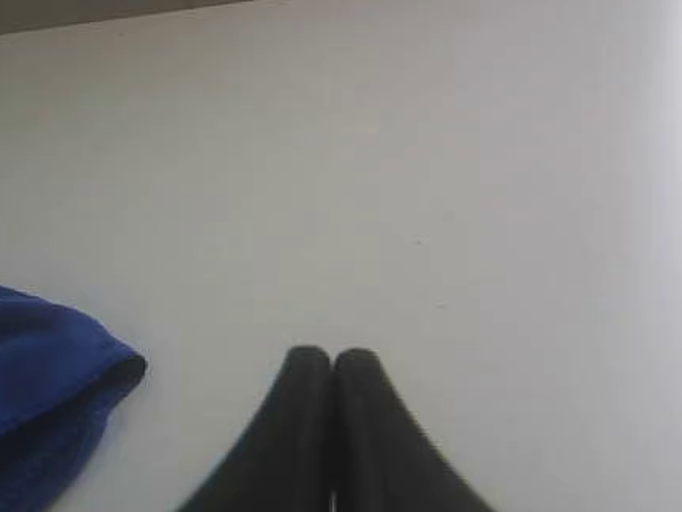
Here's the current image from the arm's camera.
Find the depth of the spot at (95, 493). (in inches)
Roughly 12.2 in.
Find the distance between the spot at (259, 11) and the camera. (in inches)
Roughly 26.4 in.
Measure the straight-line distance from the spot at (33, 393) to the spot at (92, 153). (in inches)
Roughly 9.1 in.
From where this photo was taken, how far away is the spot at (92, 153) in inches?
Roughly 20.4 in.
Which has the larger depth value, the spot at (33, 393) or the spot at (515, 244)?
The spot at (515, 244).
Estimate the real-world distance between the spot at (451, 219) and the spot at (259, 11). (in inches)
Roughly 13.8 in.
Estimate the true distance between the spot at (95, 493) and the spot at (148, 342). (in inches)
Roughly 3.1 in.
